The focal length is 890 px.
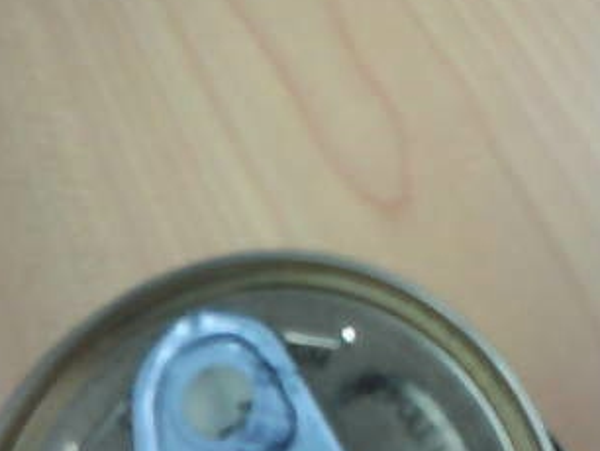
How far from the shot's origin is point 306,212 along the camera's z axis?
0.18 metres

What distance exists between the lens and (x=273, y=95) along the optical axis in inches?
7.45

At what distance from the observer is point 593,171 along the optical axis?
0.17 metres

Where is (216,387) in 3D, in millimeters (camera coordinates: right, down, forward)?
(-8, 16, 90)

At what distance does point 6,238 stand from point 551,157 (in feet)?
0.36

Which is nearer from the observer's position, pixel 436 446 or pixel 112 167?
pixel 436 446

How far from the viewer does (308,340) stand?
0.10 meters

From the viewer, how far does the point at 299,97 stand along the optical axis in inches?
7.40

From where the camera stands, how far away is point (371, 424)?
0.299 ft

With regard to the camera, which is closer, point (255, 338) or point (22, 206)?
point (255, 338)

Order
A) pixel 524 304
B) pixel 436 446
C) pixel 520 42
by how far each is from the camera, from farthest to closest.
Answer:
pixel 520 42, pixel 524 304, pixel 436 446

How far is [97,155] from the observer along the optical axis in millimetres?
189

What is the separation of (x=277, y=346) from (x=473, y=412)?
0.02 meters

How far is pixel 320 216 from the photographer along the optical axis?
0.18 meters

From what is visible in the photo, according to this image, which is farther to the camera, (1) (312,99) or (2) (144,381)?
(1) (312,99)

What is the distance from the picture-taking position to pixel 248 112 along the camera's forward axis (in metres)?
0.19

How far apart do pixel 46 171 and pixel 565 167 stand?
0.346 feet

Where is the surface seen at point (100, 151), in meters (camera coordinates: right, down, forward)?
(-0.041, -0.015, 0.189)

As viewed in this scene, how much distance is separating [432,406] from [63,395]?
1.45 inches

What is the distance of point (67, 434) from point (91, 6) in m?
0.13

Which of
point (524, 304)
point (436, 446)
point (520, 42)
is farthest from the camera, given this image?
point (520, 42)

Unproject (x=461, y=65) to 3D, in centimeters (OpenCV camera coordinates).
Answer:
(3.4, -3.4, 18.4)

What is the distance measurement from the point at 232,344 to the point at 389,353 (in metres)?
0.02
